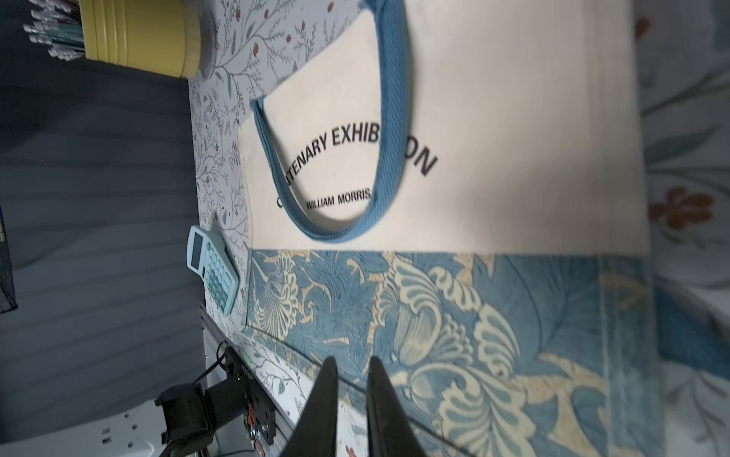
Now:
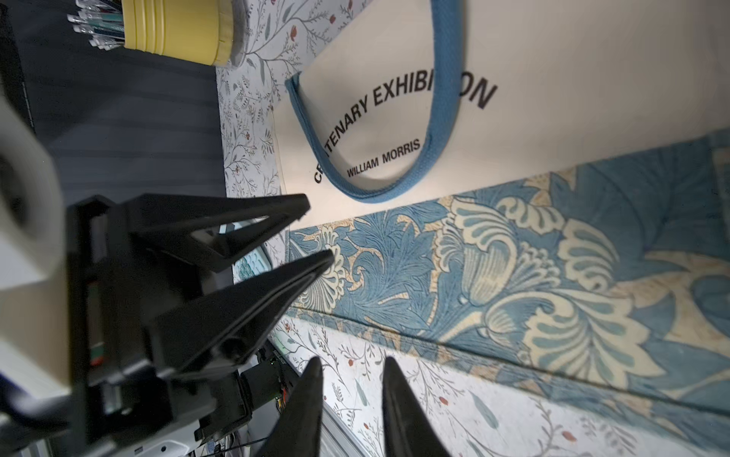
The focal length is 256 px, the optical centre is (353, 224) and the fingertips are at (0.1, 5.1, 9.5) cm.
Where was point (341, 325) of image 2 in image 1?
[290, 355]
